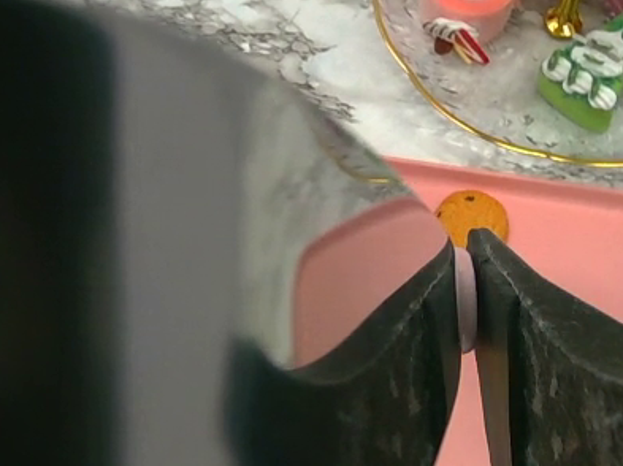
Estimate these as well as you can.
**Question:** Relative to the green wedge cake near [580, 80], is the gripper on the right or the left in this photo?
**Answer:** Left.

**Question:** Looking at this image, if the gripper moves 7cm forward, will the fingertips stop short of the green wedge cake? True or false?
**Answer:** True.

